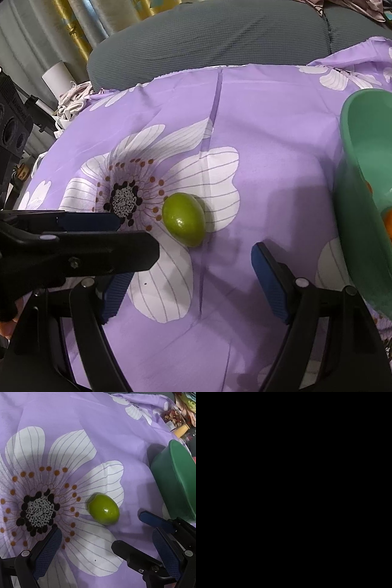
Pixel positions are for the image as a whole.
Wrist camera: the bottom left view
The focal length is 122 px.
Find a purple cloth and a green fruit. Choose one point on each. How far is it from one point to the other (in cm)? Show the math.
Purple cloth: pixel (73, 418), depth ≈ 17.8 cm
Green fruit: pixel (104, 509), depth ≈ 14.0 cm
Gap in the image plane ≈ 16.1 cm
Depth gap = 17.8 - 14.0 = 3.8 cm
Straight-line distance = √(gap in the image plane² + depth gap²) = √(16.1² + 3.8²) = 16.5 cm
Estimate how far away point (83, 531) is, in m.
0.144
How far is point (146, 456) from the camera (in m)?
0.256
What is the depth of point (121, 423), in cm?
26.7
